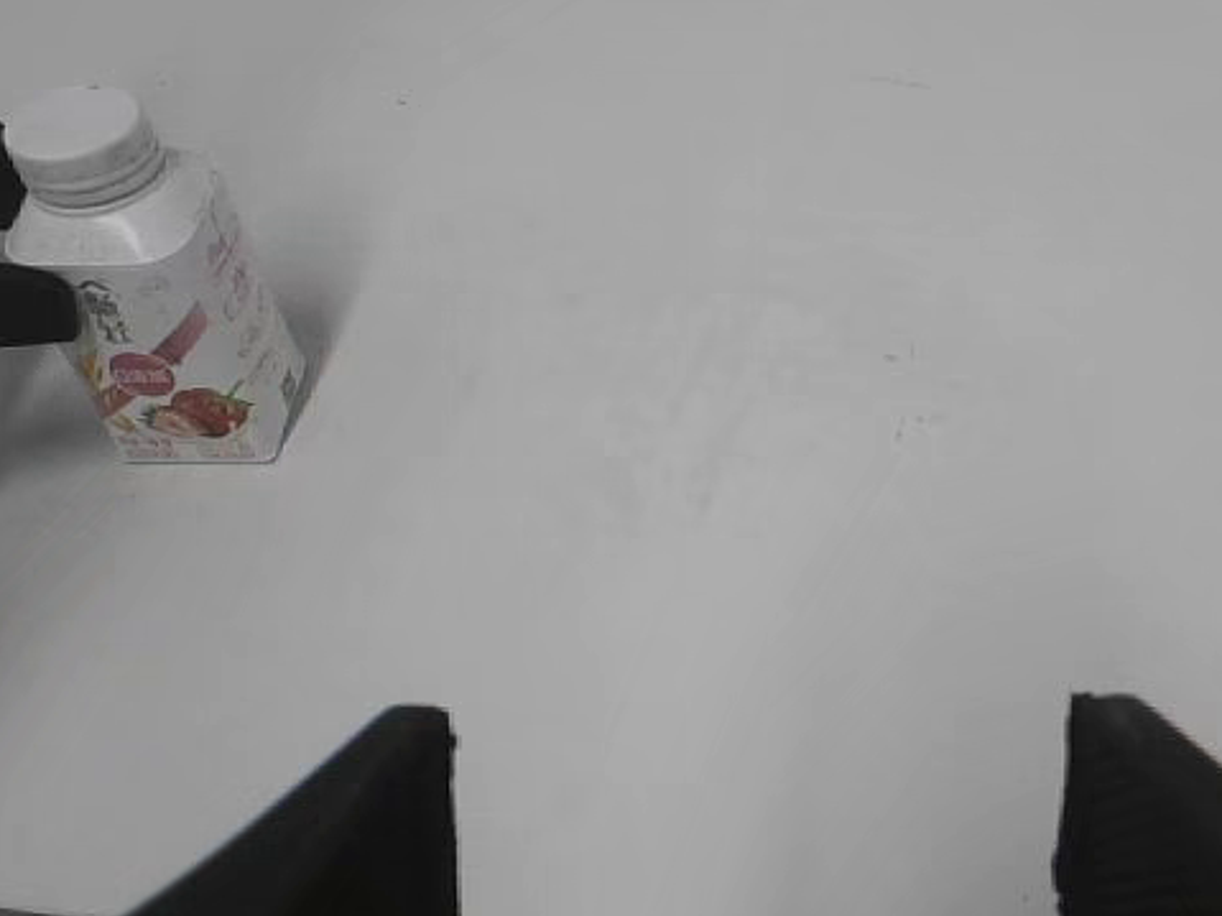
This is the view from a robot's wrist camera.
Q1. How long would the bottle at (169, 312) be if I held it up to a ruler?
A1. 12.8 cm.

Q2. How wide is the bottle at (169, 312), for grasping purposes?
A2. 5.6 cm.

